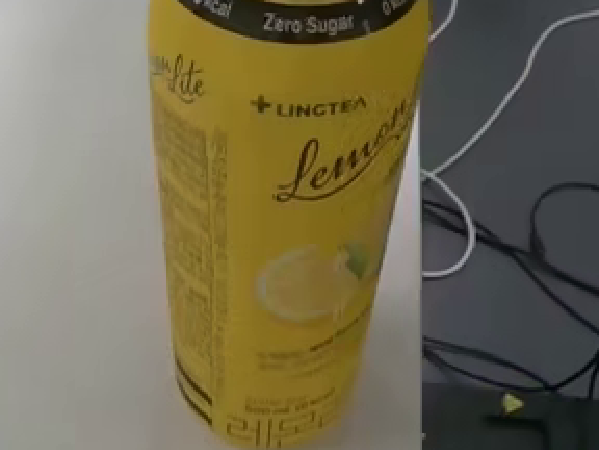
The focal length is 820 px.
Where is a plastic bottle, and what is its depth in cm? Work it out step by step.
Location: (288, 159)
Edge pixels: (150, 86), (419, 86)
Apparent size = 419 − 150 = 269 px
Actual size ≈ 5.9 cm
Depth = focal length × actual size / apparent size = 820 × 5.9 / 269 = 18.0 cm
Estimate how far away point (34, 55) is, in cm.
41.0
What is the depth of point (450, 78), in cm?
162.8
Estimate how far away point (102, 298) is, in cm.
31.1
